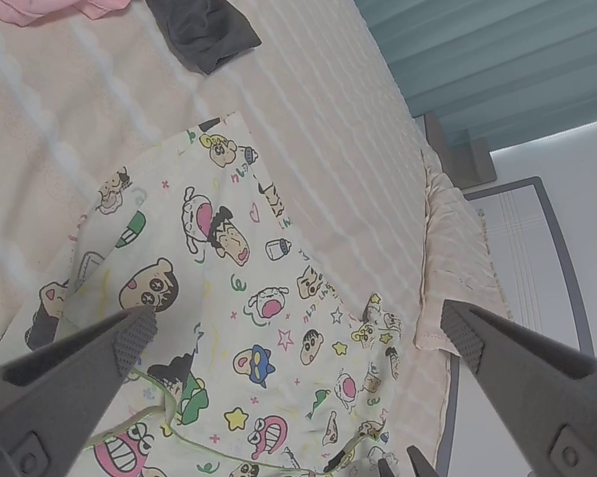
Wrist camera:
I'm wondering how far the point at (202,74) is from the point at (508,8).
[A] 55 in [B] 30 in
A

Determine whether the point at (413,280) is positioned farther from the camera than the point at (199,64).
[A] No [B] Yes
B

Give the depth of the point at (202,74) relative to the camera.
[A] 7 in [B] 19 in [C] 12 in [D] 30 in
C

Give me the direct distance from the point at (199,64) to the point at (430,111).
[A] 59 in [B] 30 in
A

Give the 3D distance separating the point at (413,280) and the point at (111,149).
[A] 14 in [B] 7 in [C] 28 in
C

Let me know the depth of the point at (430,111).
[A] 57 in [B] 12 in [C] 26 in [D] 123 in
A

Order the point at (111,149) and the point at (508,8) by distance to the camera: which is closest?
[A] the point at (111,149) [B] the point at (508,8)
A

Distance of the point at (353,369) from the lens?
[A] 38 in [B] 8 in [C] 18 in
C

